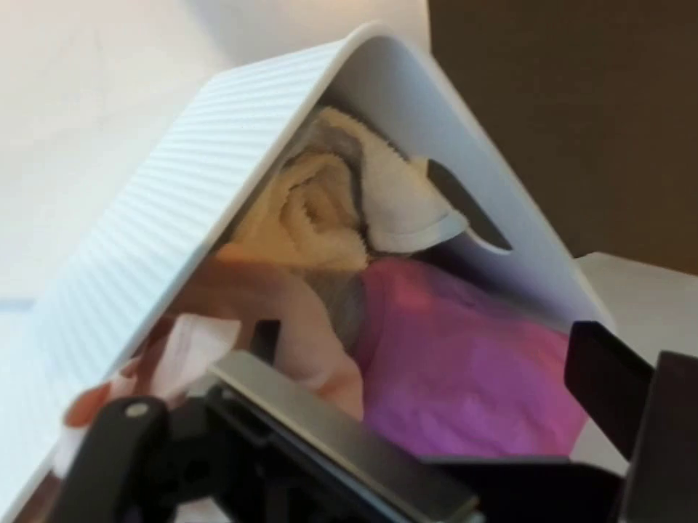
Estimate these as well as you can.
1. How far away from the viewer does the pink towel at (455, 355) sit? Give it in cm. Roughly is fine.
34
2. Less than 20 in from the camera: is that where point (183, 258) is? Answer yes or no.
yes
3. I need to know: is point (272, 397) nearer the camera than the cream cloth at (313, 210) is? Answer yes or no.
yes
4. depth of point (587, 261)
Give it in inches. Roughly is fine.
110
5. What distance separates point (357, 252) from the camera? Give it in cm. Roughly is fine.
32
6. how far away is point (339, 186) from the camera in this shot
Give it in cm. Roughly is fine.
32
